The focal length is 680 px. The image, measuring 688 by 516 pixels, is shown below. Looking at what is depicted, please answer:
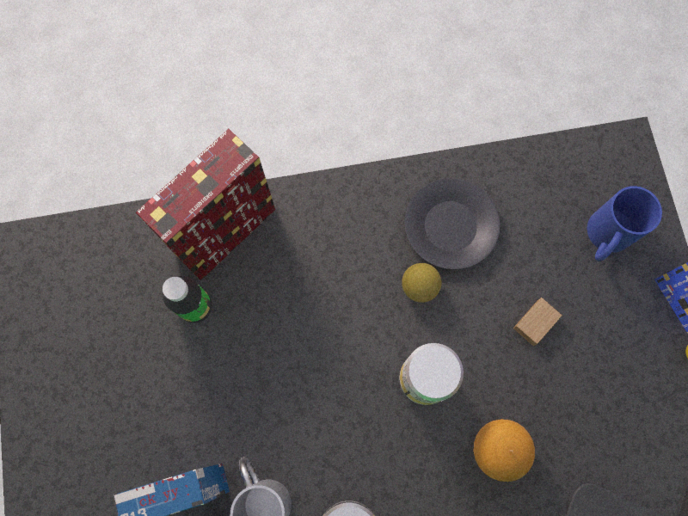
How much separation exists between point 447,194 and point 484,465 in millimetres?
396

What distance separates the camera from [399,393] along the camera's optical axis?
97.3 centimetres

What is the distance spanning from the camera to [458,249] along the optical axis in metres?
1.02

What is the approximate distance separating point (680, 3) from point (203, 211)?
1735 mm

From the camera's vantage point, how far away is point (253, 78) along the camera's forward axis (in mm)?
1902

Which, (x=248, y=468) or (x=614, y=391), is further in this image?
(x=614, y=391)

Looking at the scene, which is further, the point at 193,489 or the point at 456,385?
the point at 456,385

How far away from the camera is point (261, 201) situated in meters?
0.97

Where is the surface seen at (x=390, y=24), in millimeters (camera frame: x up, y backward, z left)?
(664, -1944, -133)

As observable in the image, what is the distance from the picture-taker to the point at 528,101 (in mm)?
1883

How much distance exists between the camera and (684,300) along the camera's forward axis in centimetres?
96.2

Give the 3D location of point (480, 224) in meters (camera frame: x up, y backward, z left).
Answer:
(0.050, -1.029, -0.205)

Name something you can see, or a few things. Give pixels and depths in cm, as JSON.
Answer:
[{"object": "mug", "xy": [629, 214], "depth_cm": 102.3}, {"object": "can", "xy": [431, 374], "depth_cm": 87.1}]

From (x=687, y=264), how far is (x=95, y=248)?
33.18 inches

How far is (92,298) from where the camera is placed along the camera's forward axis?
1008mm

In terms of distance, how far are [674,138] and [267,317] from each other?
1384 mm

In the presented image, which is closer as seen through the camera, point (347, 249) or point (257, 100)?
point (347, 249)

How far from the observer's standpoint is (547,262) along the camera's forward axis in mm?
1021
